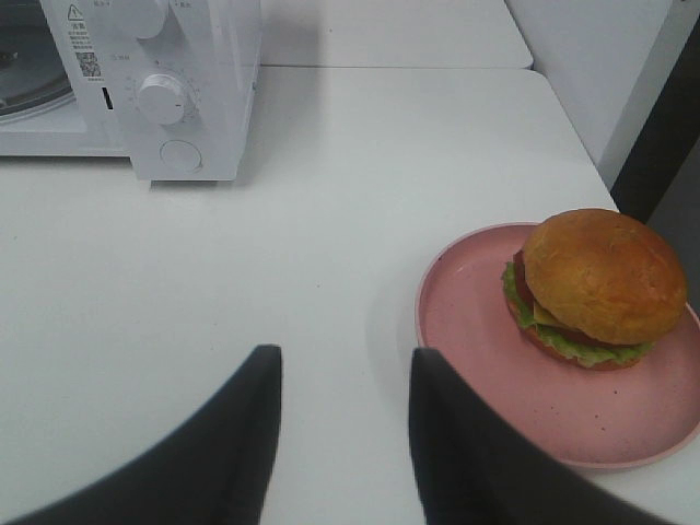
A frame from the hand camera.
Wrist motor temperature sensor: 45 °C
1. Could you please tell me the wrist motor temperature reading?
45 °C
2. The burger seen at (x=595, y=286) is how far from the camera? Reply in plain English.
Maybe 332 millimetres.
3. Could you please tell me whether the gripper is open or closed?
It is open.
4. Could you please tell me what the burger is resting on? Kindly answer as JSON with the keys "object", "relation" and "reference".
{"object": "burger", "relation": "on", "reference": "pink plate"}
5. Seen from the camera, which is farther off, the pink plate seen at (x=481, y=328) or the spot at (x=363, y=170)? Reply in plain English.
That's the spot at (x=363, y=170).
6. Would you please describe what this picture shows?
A robot gripper with two dark fingers is above a white surface, with a burger on a pink plate to the right and a white appliance with round knobs at the upper left.
